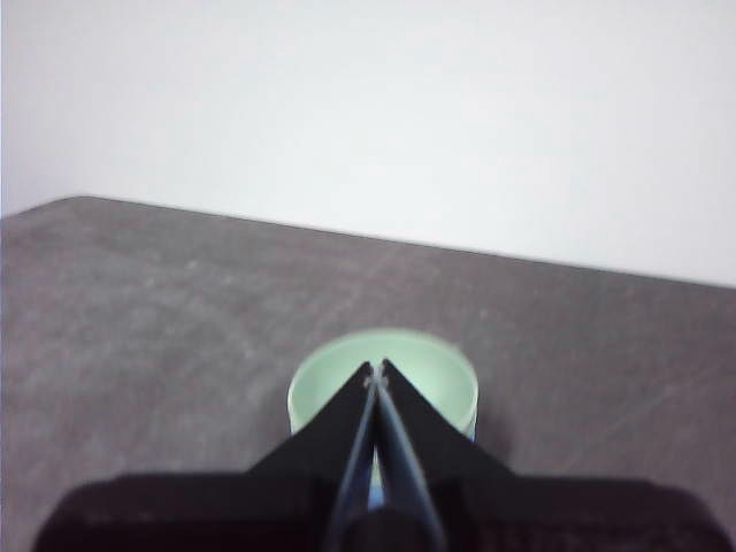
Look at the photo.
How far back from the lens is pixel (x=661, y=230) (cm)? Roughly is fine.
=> 70 cm
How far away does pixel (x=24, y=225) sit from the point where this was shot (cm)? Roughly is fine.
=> 87 cm
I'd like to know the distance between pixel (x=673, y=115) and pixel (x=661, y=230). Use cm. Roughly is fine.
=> 15 cm
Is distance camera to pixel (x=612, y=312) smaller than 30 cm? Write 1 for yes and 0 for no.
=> 0
